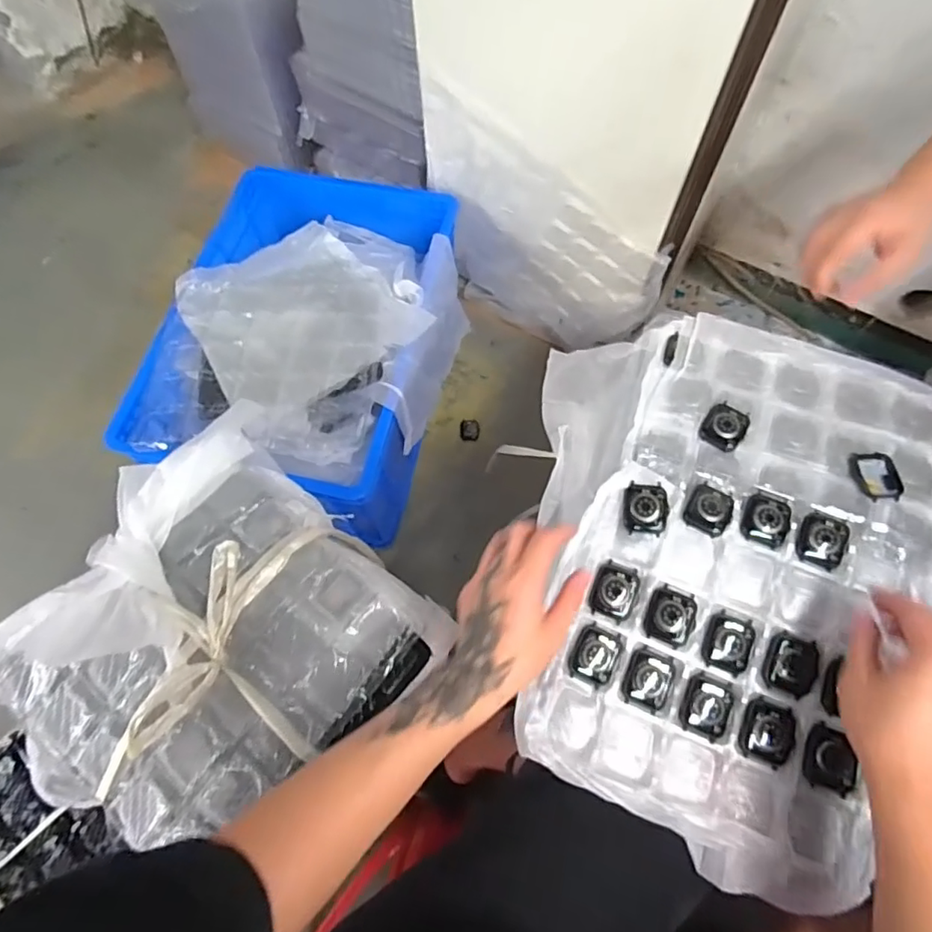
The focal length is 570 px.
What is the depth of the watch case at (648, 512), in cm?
51.2
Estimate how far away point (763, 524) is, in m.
0.50
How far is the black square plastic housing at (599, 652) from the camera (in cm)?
48.5
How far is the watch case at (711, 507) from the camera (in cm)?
51.4
